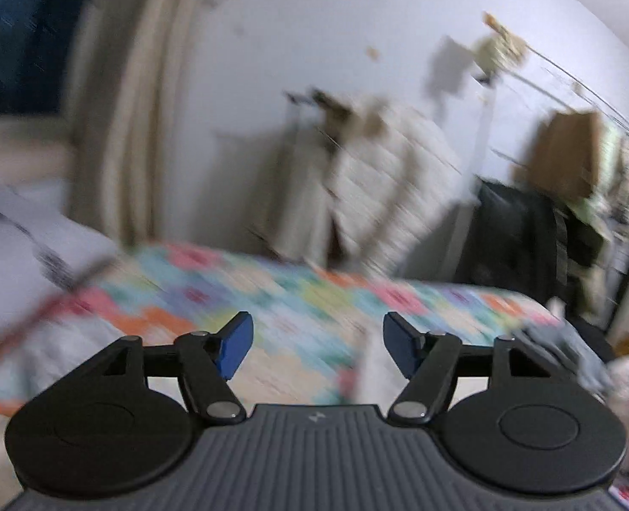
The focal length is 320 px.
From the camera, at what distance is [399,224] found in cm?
110.9

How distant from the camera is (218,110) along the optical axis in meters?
1.40

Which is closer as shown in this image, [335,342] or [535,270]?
[335,342]

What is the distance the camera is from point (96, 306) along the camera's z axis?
0.55m

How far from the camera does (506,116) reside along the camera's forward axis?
1.37m

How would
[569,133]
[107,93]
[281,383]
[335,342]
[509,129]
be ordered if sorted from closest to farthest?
[281,383] → [335,342] → [107,93] → [569,133] → [509,129]

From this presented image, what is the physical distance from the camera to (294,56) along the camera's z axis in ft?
4.33

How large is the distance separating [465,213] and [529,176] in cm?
54.4

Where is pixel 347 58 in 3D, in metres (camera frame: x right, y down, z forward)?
(0.159, -0.944, 1.318)

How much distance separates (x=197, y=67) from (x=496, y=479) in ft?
5.67

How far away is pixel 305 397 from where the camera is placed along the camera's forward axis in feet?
1.53

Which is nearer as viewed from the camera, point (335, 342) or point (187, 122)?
point (335, 342)

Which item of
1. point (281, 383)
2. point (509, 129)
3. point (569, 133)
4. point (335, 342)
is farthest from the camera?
point (509, 129)

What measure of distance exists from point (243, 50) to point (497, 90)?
133.4 cm

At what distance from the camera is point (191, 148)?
1443mm

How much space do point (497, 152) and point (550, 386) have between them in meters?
1.75

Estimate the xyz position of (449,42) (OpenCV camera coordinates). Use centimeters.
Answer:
(69.4, -108.8, 125.7)

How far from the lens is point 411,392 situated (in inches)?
2.76

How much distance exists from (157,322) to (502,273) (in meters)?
1.41

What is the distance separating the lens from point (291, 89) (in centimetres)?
137.4

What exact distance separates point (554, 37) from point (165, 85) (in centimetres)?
216.9

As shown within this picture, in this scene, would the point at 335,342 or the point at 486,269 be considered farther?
the point at 486,269

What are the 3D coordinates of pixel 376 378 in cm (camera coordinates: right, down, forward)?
(10.7, 21.4, 51.8)
